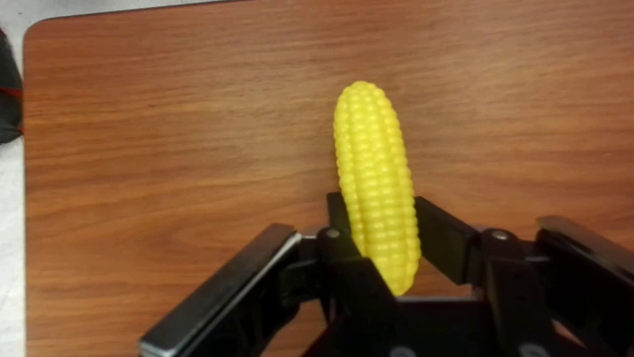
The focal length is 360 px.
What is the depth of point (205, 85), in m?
0.20
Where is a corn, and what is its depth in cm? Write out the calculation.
Location: (373, 164)
Edge pixels: (341, 193), (412, 183)
Apparent size = √((412 − 341)² + (193 − 183)²) = 72 px
True size ≈ 3.1 cm
Depth = focal length × true size ÷ apparent size = 360 × 3.1 ÷ 72 = 15.5 cm
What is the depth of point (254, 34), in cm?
20.3
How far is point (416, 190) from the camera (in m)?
0.20
